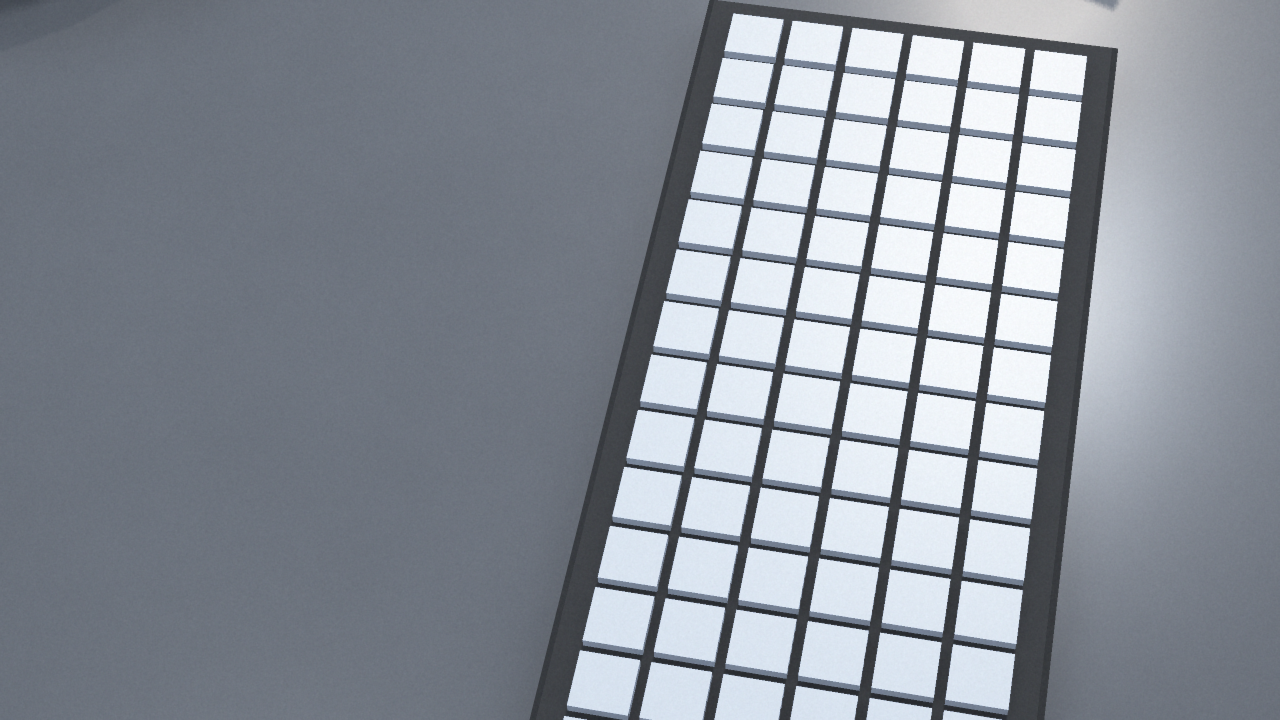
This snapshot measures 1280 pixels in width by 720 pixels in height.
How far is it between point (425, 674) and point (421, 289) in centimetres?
12.8

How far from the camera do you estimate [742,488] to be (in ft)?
1.995

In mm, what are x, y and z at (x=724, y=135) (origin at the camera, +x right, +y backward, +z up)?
(26, -679, 68)

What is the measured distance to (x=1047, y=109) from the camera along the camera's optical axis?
26.76 inches

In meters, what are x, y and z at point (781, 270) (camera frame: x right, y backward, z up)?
(0.041, -0.649, 0.026)

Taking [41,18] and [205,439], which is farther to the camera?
[41,18]

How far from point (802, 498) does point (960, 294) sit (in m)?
0.082

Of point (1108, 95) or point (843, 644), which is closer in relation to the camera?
point (843, 644)

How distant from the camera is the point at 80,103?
719mm

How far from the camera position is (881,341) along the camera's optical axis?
63.4 cm

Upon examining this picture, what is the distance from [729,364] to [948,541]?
0.274ft

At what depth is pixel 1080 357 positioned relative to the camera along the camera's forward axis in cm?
63.3

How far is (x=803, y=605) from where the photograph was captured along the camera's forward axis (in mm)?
591

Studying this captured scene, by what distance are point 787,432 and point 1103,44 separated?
19.0 centimetres

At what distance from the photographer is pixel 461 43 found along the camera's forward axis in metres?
0.727

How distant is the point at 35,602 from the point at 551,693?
0.150m

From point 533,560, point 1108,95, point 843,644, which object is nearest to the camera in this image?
point 843,644

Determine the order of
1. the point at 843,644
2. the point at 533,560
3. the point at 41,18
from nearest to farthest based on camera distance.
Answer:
the point at 843,644 → the point at 533,560 → the point at 41,18

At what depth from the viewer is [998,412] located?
2.030 feet

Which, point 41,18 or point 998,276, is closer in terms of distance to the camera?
point 998,276

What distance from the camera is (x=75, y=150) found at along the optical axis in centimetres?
70.8

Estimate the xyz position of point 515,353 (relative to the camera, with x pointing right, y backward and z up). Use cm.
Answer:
(-3.7, -65.7, 0.2)

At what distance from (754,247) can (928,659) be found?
5.55 inches
